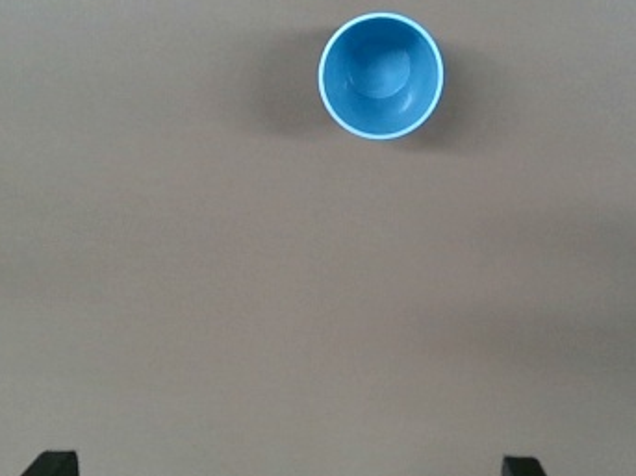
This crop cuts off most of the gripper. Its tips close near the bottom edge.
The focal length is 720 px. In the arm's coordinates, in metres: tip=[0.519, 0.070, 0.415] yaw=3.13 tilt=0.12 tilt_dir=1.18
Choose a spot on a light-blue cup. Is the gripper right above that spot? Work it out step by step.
Light-blue cup: at (382, 60)
Where the gripper would land: (348, 164)
Gap right in the image ≈ 0.027 m
Gap up in the image ≈ 0.081 m
Image right, in the arm's axes = (cos(yaw), sin(yaw)) = (cos(3.13), sin(3.13)) = (-1.000, 0.012)
Image up, in the arm's axes = (-sin(yaw), cos(yaw)) = (-0.012, -1.000)
Move = gap right * image right + gap up * image up = 0.027 * (-1.000, 0.012) + 0.081 * (-0.012, -1.000) = (-0.028, -0.081) m
Goal = tip + move = (0.519, 0.070) + (-0.028, -0.081) = (0.491, -0.011) m
Distance to move = sqrt((-0.028)^2 + (-0.081)^2) = 0.086 m
Lined up (within 0.02 m)? 0.086 >= 0.02, so no
